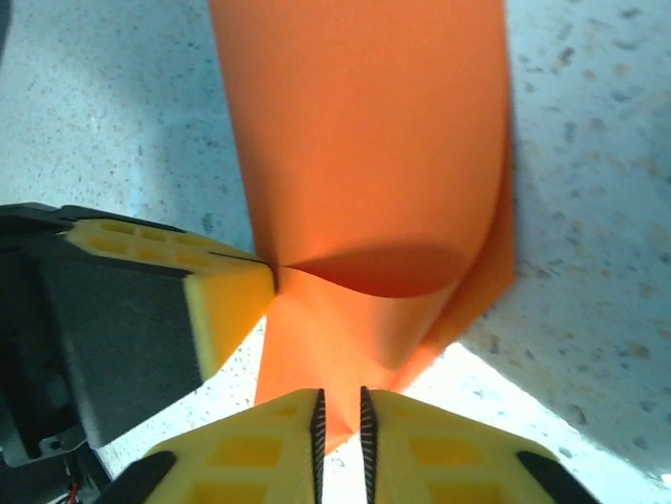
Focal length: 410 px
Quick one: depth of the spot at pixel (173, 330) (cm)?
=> 11.2
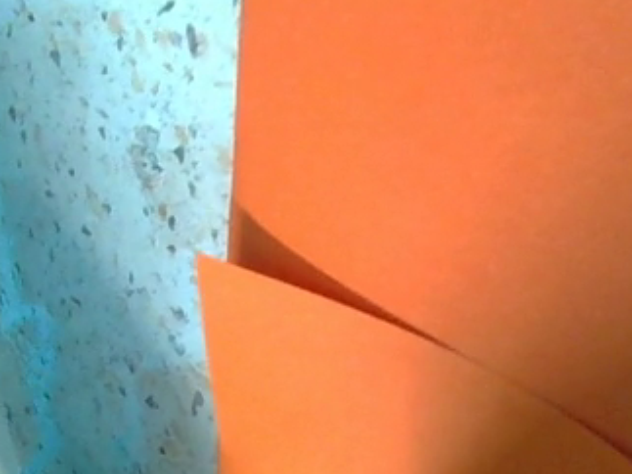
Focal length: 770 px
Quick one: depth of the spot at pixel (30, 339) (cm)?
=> 15.8
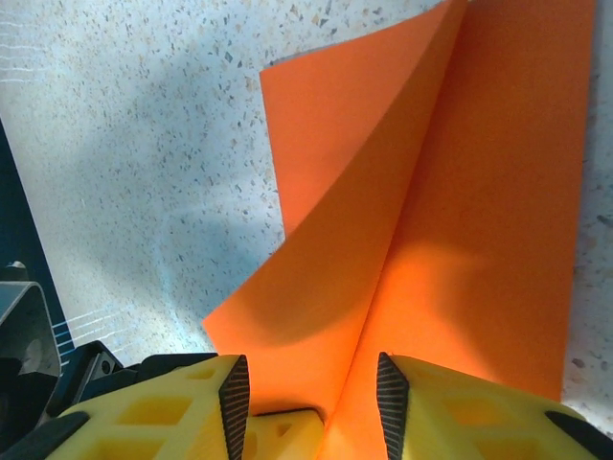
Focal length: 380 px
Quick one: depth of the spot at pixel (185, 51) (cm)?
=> 16.5
